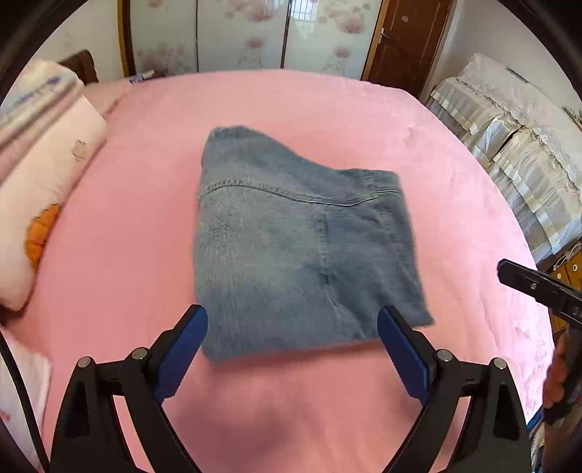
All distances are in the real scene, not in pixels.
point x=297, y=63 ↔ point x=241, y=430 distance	206.6 centimetres.
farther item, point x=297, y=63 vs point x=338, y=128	Point x=297, y=63.
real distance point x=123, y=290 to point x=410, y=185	63.9 centimetres.
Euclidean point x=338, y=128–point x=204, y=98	51.9 centimetres.
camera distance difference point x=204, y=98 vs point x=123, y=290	38.7 centimetres.
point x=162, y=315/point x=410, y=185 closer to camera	Point x=162, y=315.
